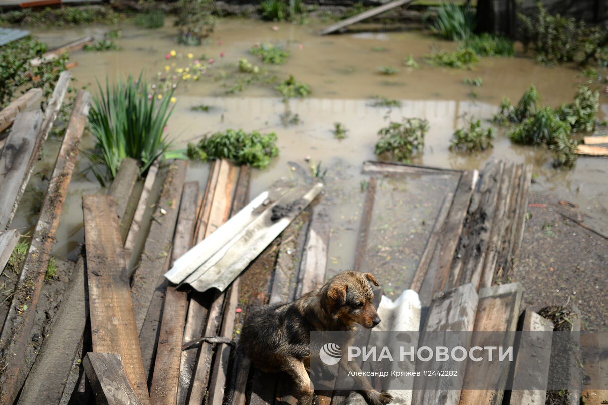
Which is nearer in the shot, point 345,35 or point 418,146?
point 418,146

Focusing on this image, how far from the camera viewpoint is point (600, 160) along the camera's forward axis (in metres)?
7.24

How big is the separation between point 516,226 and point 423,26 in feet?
31.5

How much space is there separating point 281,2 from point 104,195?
33.5ft

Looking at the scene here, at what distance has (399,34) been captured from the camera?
13.1 meters

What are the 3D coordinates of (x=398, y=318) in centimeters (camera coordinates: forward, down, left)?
(403, 93, -76)

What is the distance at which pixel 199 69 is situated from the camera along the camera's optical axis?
32.6 ft

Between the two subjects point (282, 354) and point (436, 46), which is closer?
point (282, 354)

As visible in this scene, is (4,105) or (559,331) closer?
(559,331)

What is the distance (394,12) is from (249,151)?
9.68 metres

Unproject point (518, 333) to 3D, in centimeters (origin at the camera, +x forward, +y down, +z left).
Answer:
(377, 99, -161)

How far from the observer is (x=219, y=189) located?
5.95 metres

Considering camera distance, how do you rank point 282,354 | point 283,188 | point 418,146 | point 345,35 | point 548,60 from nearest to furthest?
point 282,354 < point 283,188 < point 418,146 < point 548,60 < point 345,35

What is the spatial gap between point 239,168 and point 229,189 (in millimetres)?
621

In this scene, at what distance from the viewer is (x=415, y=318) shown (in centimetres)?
405

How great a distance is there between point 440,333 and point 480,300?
546 millimetres

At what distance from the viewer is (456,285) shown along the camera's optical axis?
4552mm

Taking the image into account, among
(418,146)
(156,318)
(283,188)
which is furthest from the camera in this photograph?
(418,146)

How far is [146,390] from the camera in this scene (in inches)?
132

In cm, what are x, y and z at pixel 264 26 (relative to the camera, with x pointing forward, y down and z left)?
(1366, -473, 105)

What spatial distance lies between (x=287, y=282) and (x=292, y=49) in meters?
8.26

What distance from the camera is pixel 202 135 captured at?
24.9ft

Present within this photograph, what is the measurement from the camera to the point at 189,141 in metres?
7.44
